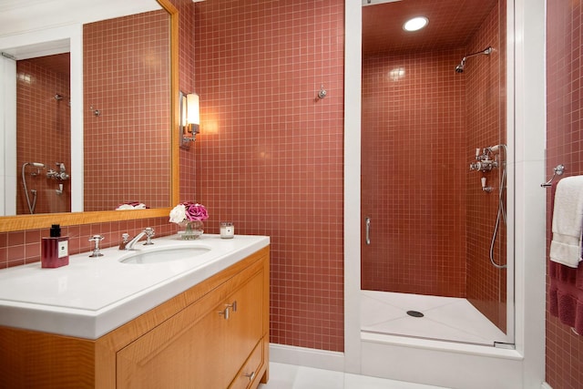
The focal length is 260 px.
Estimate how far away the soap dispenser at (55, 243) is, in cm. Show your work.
Edges: (54, 224), (55, 268)
Real span: about 14.3 cm
Span in pixels = sqrt((55 - 54)^2 + (268 - 224)^2) = 44 px
Distance from the camera = focal length * real span / span in pixels = 260 * 14.3 / 44 = 84.5 cm
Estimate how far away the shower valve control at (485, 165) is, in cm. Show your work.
Edges: (469, 168), (497, 163)
Real span: about 20.7 cm
Span in pixels = sqrt((497 - 469)^2 + (168 - 163)^2) = 28 px
Distance from the camera = focal length * real span / span in pixels = 260 * 20.7 / 28 = 192.2 cm
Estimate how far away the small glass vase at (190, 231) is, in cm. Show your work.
Edges: (177, 231), (203, 231)
Real span: about 14.4 cm
Span in pixels = 203 - 177 = 26 px
Distance from the camera = focal length * real span / span in pixels = 260 * 14.4 / 26 = 144.0 cm
